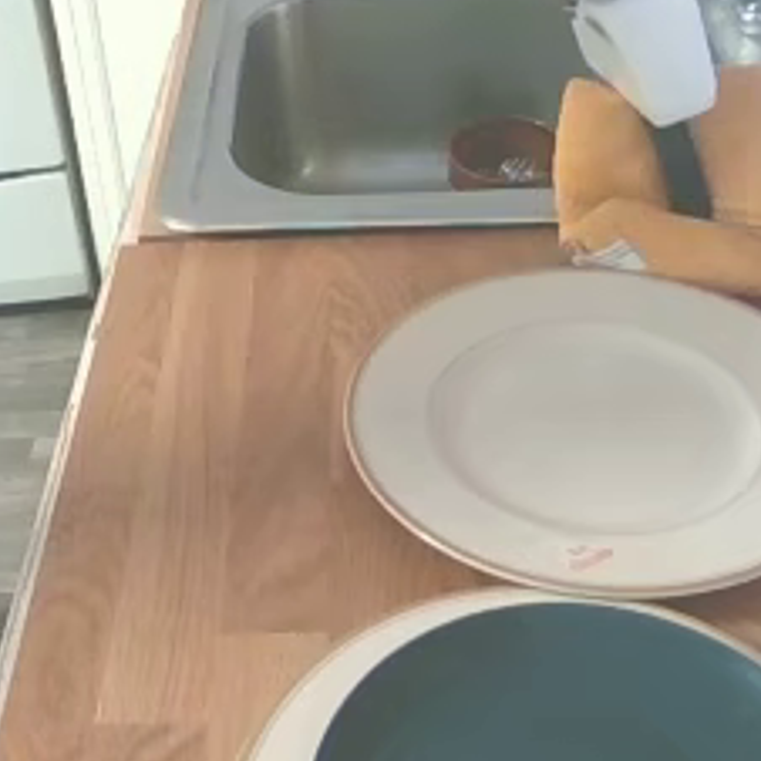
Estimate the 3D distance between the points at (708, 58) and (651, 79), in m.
0.031
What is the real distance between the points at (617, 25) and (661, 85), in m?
0.040
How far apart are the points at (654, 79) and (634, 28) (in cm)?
2.9
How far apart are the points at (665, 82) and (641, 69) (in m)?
0.014
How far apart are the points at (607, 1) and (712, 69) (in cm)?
6.5
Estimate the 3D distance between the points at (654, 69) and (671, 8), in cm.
3.3
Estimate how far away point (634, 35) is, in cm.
70.1
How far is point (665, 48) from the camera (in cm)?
70.0
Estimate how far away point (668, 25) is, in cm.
69.8
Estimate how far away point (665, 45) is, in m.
0.699
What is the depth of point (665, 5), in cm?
69.8
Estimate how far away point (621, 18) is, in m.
0.703
